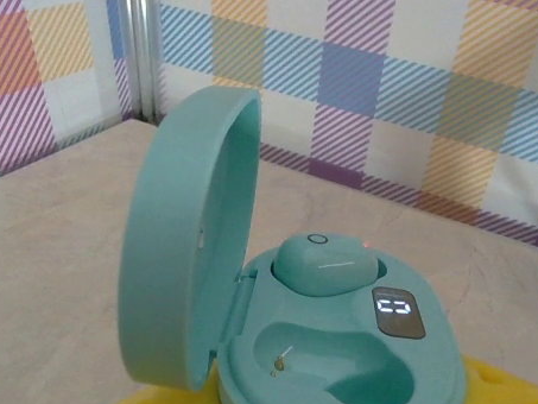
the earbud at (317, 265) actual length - 2.1 cm
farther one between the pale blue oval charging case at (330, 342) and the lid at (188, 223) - the pale blue oval charging case
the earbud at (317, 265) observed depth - 8.8 cm
